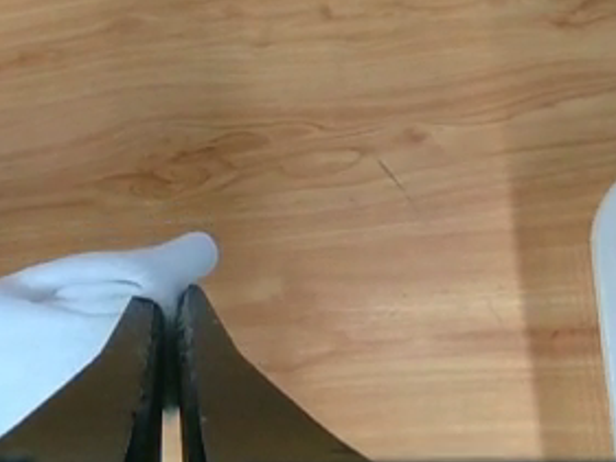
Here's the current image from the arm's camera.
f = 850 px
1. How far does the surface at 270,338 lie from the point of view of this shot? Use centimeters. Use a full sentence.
In this image, the depth of the surface at 270,338 is roughly 48.1 cm.
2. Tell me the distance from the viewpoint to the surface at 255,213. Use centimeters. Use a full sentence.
The surface at 255,213 lies at roughly 47.7 cm from the camera.
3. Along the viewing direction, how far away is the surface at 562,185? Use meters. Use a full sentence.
The distance from the camera to the surface at 562,185 is 0.474 m.
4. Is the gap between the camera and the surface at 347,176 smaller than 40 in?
yep
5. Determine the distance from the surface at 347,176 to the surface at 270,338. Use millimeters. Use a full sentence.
The direct distance between the surface at 347,176 and the surface at 270,338 works out to 100 mm.
